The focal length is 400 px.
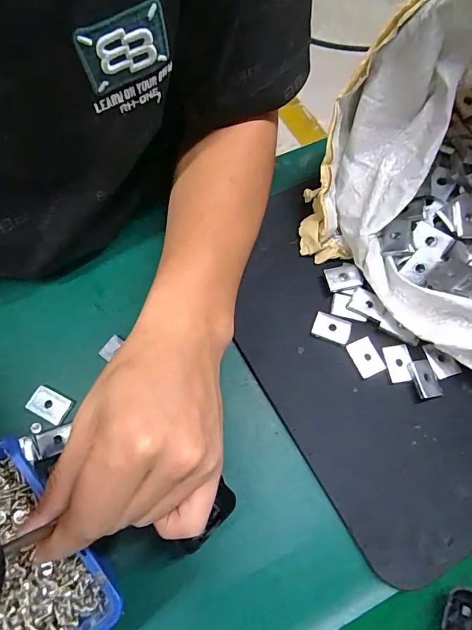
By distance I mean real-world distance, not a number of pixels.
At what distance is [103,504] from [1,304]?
225mm

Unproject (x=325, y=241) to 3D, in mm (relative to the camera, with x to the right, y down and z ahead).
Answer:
(74, -61, 328)

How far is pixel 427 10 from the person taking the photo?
224 mm

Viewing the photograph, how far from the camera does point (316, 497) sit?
27.6 centimetres

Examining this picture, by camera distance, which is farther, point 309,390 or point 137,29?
point 309,390

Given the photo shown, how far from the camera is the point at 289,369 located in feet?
1.01

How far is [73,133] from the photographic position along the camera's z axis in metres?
0.22

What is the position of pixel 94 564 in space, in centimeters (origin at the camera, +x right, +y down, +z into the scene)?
(-7.4, 13.1, 20.9)

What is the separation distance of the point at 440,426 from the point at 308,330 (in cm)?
11.7

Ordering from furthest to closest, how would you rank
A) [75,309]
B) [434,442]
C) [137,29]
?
[75,309] → [434,442] → [137,29]

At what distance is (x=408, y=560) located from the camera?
0.26 meters

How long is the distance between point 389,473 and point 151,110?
283 mm

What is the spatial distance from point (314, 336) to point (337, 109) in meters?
0.17

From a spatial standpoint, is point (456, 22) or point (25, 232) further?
point (25, 232)

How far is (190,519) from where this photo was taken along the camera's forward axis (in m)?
0.20

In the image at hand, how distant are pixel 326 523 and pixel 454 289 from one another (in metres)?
0.18

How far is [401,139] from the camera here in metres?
0.29

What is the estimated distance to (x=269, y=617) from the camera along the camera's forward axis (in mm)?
251

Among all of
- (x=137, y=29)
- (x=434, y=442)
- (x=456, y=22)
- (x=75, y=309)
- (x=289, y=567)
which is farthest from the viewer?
(x=75, y=309)

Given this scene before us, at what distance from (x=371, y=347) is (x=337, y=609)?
0.568 ft

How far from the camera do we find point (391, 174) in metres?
0.29

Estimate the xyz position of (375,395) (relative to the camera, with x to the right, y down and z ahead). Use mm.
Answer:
(105, 60, 299)

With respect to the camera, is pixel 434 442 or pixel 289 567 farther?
pixel 434 442
